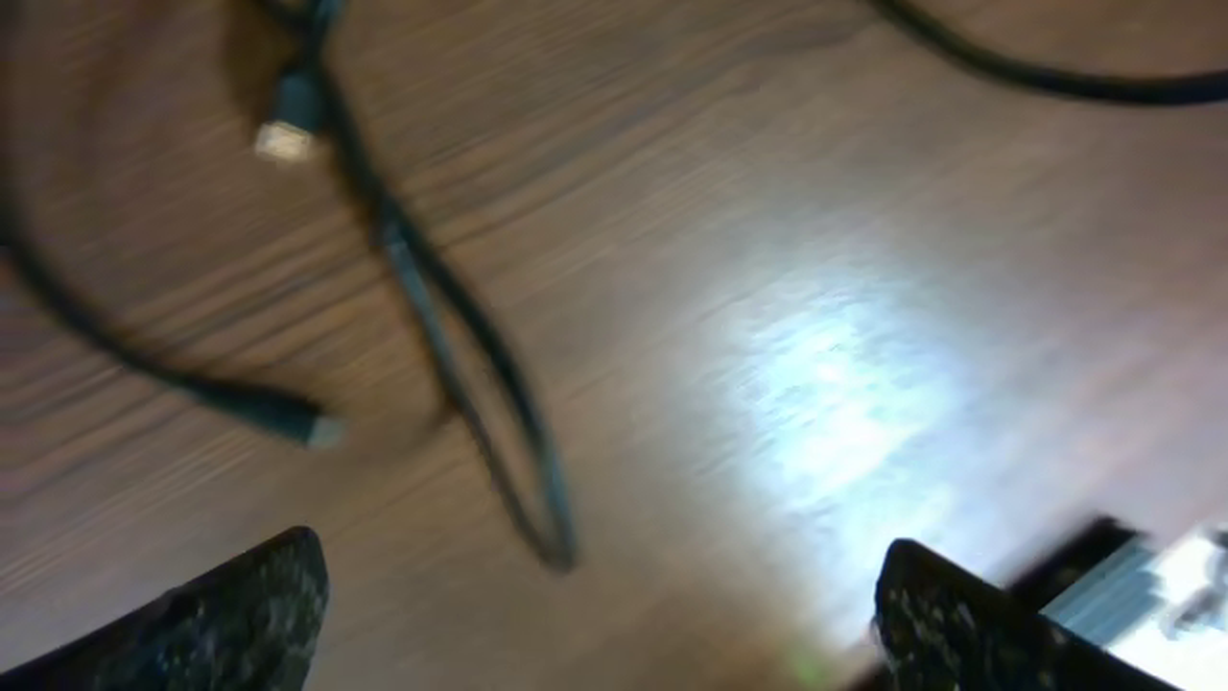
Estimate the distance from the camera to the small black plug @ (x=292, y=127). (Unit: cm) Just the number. 19.9
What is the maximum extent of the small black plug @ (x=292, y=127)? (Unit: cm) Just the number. 3.0
